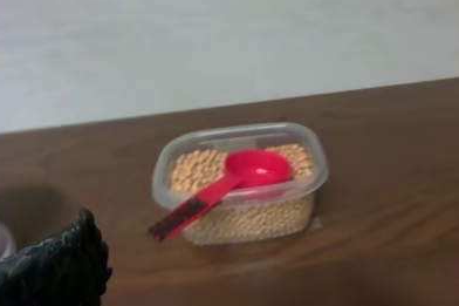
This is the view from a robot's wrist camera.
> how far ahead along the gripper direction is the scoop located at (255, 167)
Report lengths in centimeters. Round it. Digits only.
24
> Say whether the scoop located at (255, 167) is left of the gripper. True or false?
True.
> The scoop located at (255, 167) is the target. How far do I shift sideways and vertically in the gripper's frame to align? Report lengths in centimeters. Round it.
left: 3; down: 13
